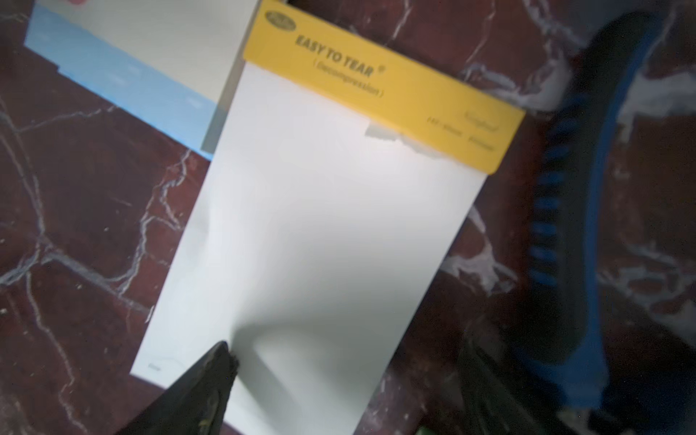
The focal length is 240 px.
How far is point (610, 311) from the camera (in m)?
0.09
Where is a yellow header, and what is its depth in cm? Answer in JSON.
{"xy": [443, 114], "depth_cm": 7.7}
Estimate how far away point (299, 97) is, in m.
0.09
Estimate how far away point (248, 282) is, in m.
0.10
